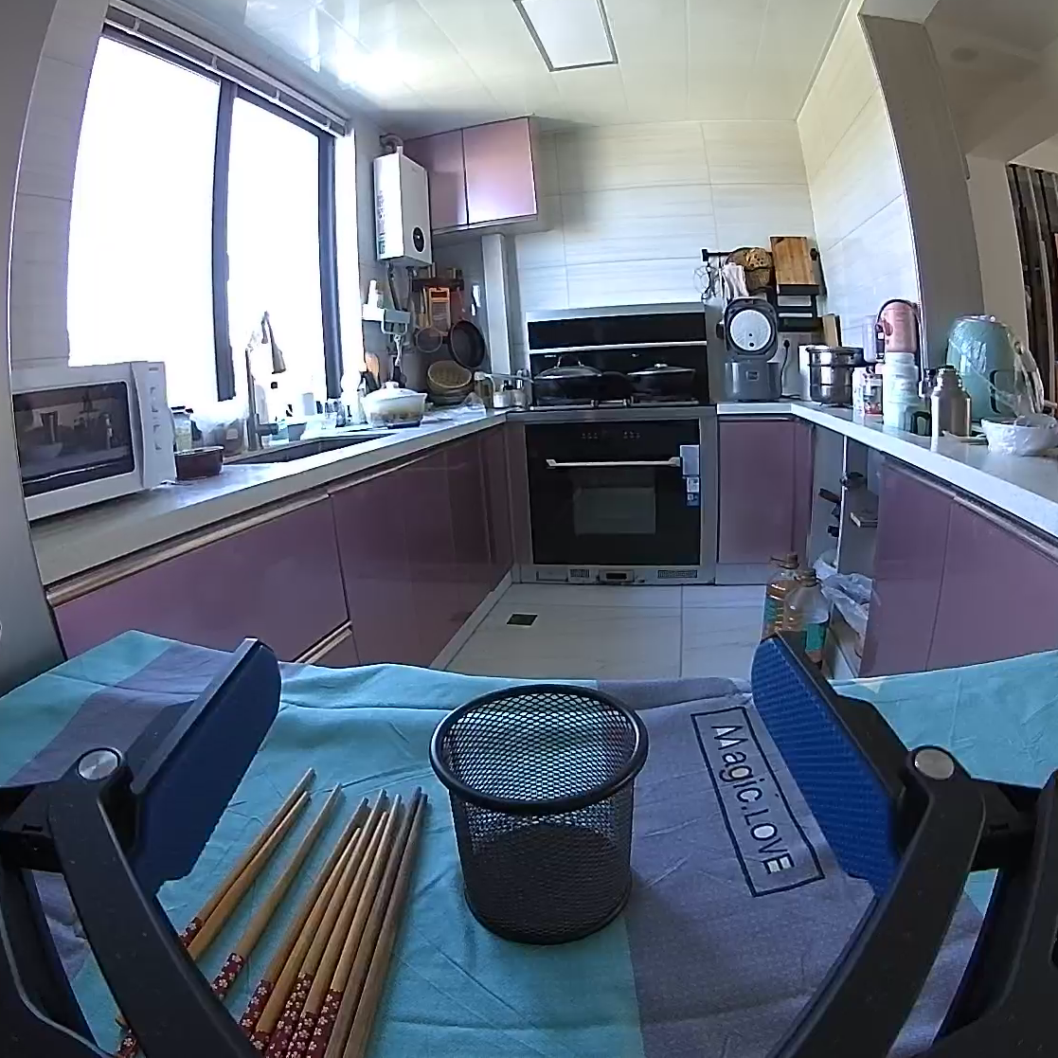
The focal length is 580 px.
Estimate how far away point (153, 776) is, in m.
0.063
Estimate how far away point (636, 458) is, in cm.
243.0
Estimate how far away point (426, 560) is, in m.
1.745
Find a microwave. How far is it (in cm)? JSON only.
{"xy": [90, 427], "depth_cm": 80.4}
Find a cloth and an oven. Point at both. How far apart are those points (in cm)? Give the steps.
Cloth: at (632, 970), depth ≈ 17.6 cm
Oven: at (621, 482), depth ≈ 246.7 cm
Gap in the image plane ≈ 47.1 cm
Depth gap = 246.7 - 17.6 = 229.1 cm
Straight-line distance = √(gap in the image plane² + depth gap²) = √(47.1² + 229.1²) = 233.9 cm
